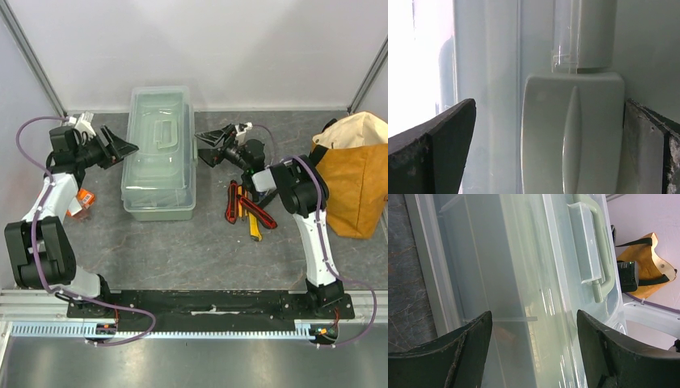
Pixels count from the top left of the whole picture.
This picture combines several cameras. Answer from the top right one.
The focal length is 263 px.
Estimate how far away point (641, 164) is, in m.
0.12
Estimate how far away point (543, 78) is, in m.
0.14
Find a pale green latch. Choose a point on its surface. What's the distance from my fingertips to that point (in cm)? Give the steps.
Where the fingertips would meet: at (547, 104), depth ≈ 14.9 cm
Pale green latch: at (572, 159), depth ≈ 14.6 cm
Ahead = object depth − fingertip depth = 14.6 − 14.9 = -0.3 cm
Right of the fingertips ≈ 1.4 cm
Down from the fingertips ≈ 3.0 cm
Distance = √(ahead² + right² + down²) = √((-0.3)² + 1.4² + 3.0²) = 3.3 cm
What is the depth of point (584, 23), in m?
0.15
